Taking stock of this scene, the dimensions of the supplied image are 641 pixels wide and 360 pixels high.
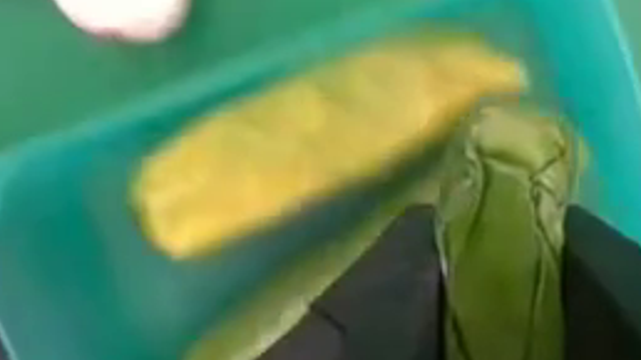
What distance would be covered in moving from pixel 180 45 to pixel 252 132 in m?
0.057

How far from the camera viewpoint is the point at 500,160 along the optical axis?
9.4cm

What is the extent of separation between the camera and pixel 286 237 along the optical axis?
0.949 ft

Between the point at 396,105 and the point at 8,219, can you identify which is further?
the point at 8,219

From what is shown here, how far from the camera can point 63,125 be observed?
0.950ft

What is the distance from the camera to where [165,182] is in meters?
0.249

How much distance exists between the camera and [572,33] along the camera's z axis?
269mm

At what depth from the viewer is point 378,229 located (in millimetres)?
249

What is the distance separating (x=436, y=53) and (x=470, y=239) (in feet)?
0.495

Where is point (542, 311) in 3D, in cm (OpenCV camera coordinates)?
(2.6, 1.5, 9.3)

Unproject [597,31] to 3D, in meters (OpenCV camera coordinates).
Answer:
(0.096, -0.052, 0.268)

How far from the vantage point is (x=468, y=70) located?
23.6 cm

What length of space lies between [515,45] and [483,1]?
0.062 ft

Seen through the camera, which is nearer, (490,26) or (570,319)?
(570,319)

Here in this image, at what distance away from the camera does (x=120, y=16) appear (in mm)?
239

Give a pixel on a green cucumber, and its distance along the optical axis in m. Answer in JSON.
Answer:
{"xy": [495, 194], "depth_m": 0.094}

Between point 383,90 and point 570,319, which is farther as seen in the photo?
point 383,90

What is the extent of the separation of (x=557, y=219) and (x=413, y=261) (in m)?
0.021
